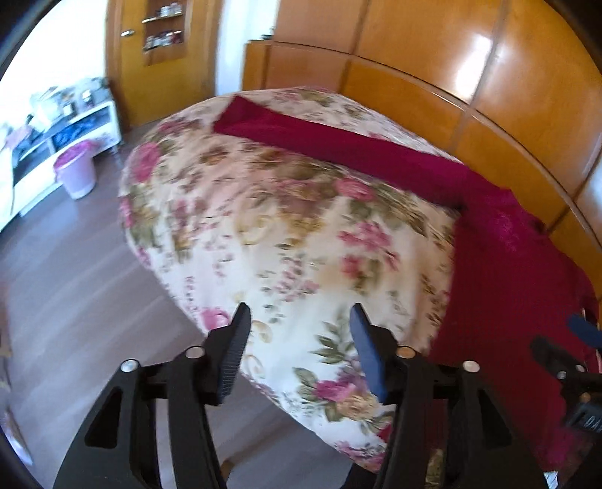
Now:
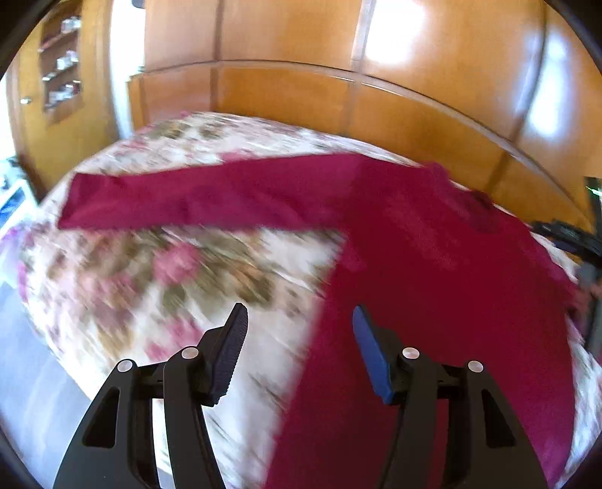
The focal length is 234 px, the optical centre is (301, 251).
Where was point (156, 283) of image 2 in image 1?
[342, 196]
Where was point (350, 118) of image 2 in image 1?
[456, 141]
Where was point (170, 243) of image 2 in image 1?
[343, 174]
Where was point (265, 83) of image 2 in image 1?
[393, 89]
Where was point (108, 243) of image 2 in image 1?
[281, 156]
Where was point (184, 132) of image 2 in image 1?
[329, 103]
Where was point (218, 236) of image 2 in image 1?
[380, 183]
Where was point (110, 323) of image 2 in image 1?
[300, 210]
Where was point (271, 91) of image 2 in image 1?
[397, 98]
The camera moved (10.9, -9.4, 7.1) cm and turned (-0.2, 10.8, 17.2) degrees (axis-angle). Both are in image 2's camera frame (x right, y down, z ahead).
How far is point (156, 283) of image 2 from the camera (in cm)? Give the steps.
Match in image 1: (342, 196)
Lens distortion: too large to triangulate
Depth by eye ≈ 18.0 cm
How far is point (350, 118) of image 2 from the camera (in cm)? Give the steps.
Match in image 1: (456, 141)
Lens distortion: too large to triangulate
Depth by eye ≈ 48.1 cm
